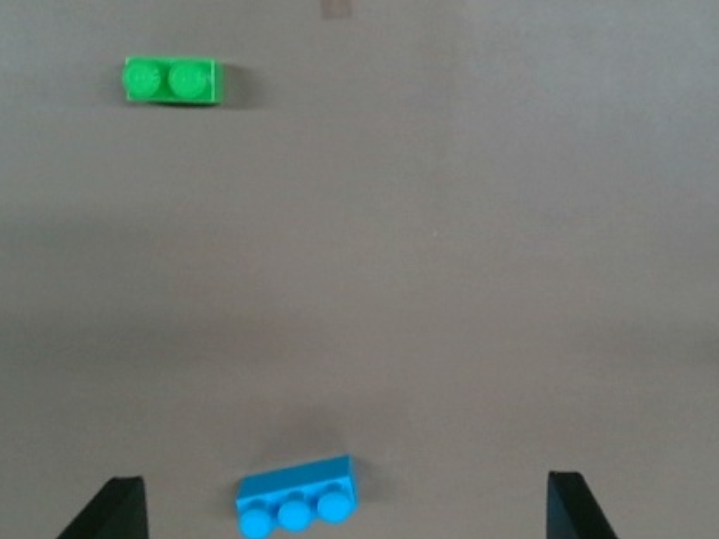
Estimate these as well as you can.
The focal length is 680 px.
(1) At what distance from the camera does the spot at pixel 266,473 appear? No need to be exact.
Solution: The camera is 597 mm from the spot at pixel 266,473.
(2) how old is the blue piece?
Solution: Can't tell from a photo.
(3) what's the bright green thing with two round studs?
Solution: It's a green toy building brick.
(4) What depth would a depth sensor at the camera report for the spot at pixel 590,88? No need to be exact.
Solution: It's 531 mm away.
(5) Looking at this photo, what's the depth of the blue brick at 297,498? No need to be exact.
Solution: I'd say 561 mm.
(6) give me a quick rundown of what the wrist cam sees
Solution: Two toy building bricks sit on a plain grey-brown surface, a green one toward the upper left and a blue one near the bottom. Two dark gripper fingers show at the bottom edge, one on each side of the blue brick. The rest of the surface is mostly empty.
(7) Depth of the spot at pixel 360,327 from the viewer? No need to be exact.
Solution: The depth is 571 mm.
